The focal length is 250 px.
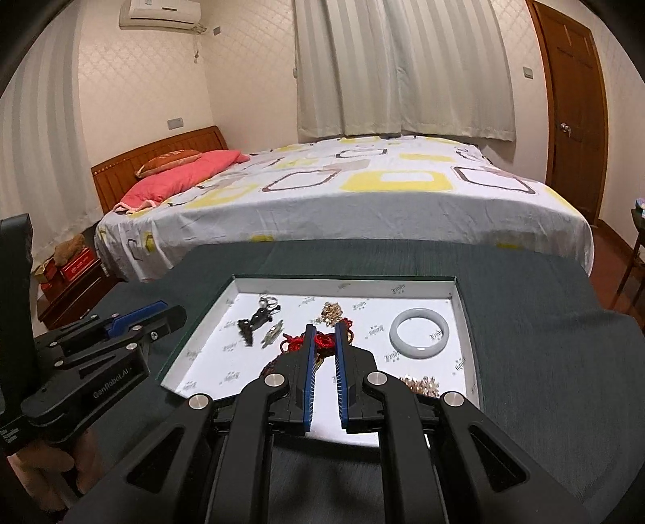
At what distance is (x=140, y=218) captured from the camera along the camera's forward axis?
795mm

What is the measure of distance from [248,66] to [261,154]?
0.877m

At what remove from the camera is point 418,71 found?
1175mm

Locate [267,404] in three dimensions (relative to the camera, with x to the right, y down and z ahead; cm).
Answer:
(-1.9, 4.3, 6.9)

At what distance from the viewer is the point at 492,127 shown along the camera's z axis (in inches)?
48.17

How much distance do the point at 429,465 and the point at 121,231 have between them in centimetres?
125.8

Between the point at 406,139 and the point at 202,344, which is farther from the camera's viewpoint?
the point at 406,139

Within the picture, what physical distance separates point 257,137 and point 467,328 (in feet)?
7.162

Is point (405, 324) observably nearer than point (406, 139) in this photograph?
Yes

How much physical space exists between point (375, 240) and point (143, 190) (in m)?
1.280

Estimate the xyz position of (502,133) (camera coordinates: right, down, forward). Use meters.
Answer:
(1.252, -0.974, 1.220)

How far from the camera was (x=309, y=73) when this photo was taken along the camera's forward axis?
4.566ft

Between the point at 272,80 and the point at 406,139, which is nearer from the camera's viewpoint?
the point at 406,139

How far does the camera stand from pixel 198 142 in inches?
66.55

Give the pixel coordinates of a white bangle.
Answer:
(419, 336)

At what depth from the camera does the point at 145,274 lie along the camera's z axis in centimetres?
87.2

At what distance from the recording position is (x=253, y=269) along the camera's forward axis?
471 mm

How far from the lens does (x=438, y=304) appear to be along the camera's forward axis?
0.292 m
